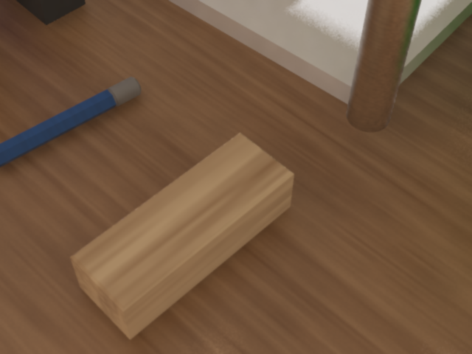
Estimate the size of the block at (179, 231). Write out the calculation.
True size ≈ 7.9 cm
Edges: (95, 302), (270, 156)
Size in the image = sqrt((270 - 95)^2 + (302 - 156)^2) = 228 px
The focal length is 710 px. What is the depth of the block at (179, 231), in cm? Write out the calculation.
Depth = focal length * true size / size in the image = 710 * 7.9 / 228 = 24.6 cm
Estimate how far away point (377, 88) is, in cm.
27.2
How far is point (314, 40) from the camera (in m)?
0.311
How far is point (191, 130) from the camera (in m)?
0.291
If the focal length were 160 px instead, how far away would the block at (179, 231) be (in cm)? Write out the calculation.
Depth = focal length * true size / size in the image = 160 * 7.9 / 228 = 5.5 cm
